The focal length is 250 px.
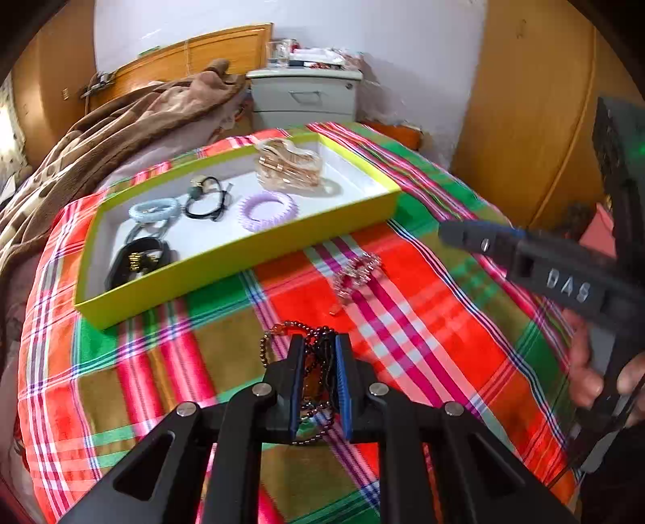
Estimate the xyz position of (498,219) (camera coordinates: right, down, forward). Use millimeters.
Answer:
(219, -71, 239)

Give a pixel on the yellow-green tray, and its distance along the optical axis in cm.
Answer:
(241, 258), 16.1 cm

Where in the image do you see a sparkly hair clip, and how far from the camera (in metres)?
[357,274], 0.170 metres

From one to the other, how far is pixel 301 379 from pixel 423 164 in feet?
1.083

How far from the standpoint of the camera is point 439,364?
0.136 m

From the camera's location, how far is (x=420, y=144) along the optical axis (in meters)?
1.029

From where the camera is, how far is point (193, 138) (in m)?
0.521

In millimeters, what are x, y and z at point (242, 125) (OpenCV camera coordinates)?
(-283, -557, 759)

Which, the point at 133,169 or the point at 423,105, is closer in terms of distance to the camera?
the point at 133,169

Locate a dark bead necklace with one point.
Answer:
(311, 332)

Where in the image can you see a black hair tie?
(205, 201)

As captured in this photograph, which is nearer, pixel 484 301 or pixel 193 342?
pixel 193 342

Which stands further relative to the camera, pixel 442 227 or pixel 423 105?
pixel 423 105

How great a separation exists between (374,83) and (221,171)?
0.984m

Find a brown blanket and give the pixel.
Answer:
[100, 136]

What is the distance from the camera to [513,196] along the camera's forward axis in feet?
2.166

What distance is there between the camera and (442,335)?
14.9 centimetres

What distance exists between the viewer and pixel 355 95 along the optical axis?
0.679m

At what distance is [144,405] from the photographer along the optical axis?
0.351ft

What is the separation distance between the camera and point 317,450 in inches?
4.08

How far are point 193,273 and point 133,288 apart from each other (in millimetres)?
44

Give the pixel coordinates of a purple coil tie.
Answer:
(267, 205)

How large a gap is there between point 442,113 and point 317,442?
146.1cm
